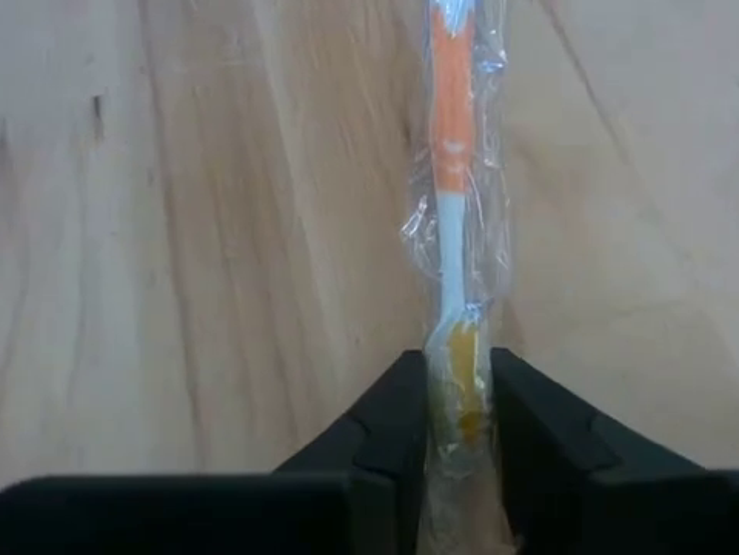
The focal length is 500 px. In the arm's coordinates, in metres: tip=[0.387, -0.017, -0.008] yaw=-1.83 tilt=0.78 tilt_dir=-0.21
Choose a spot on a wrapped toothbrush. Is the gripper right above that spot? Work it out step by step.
Wrapped toothbrush: at (451, 171)
Spot straight below the gripper: (458, 369)
Error right in the image ≈ 0.000 m
Error up in the image ≈ 0.050 m
Image right, in the arm's axes = (cos(yaw), sin(yaw)) = (cos(-1.83), sin(-1.83)) = (-0.256, -0.967)
Image up, in the arm's axes = (-sin(yaw), cos(yaw)) = (0.967, -0.256)
Move = error right × image right + error up × image up = 0.000 × (-0.256, -0.967) + 0.050 × (0.967, -0.256) = (0.048, -0.013) m
New position = tip + move = (0.387, -0.017) + (0.048, -0.013) = (0.435, -0.030) m
Length of the move = √(0.048² + (-0.013)²) = 0.050 m
Lined up (within 0.02 m)? 0.050 ≥ 0.02, so no
